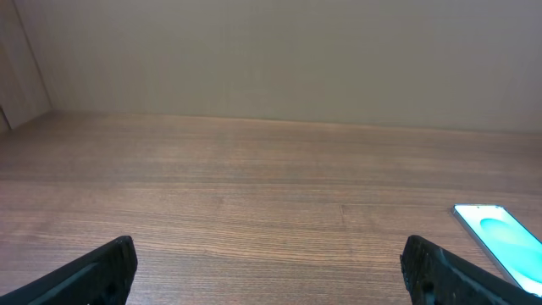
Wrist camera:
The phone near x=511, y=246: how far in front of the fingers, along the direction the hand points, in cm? 16.8 cm
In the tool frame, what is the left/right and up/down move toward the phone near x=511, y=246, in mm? right: 281 mm / down: 165 mm
